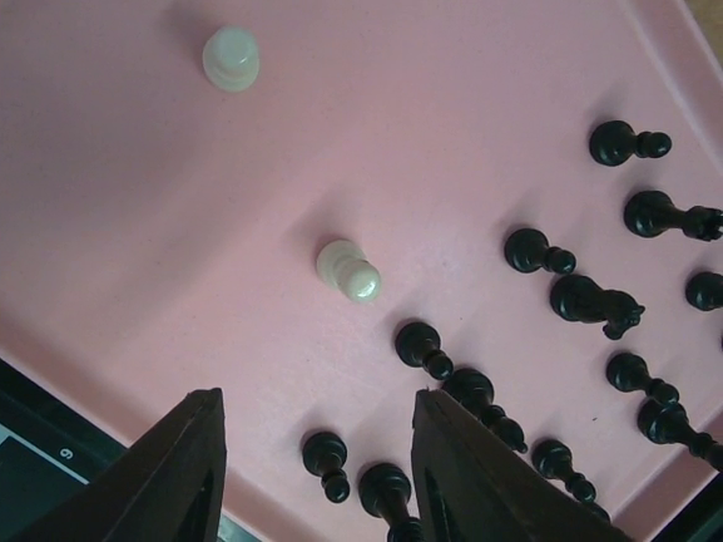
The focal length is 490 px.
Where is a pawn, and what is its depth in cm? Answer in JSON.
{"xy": [529, 252], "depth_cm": 16.6}
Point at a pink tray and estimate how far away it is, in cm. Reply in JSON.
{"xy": [125, 216], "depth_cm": 14.4}
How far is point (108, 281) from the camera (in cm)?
14.6
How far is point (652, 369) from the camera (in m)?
0.198
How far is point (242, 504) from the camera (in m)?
0.163
